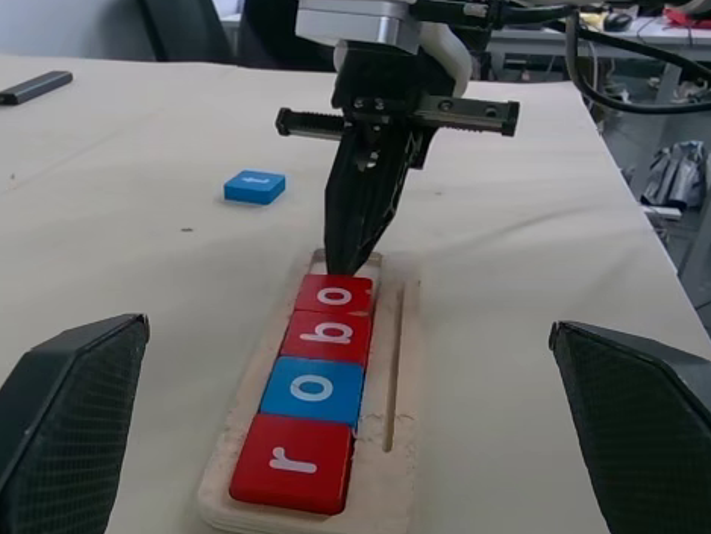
What's the range from the camera to the loose blue block? In m, please.

approx. 0.404 metres

How far from the camera would you say point (608,176) is? In m, please.

approx. 0.483 metres

Give me the depth of point (214,521). In m, please.

approx. 0.177 metres

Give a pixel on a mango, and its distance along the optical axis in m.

no mango in this image

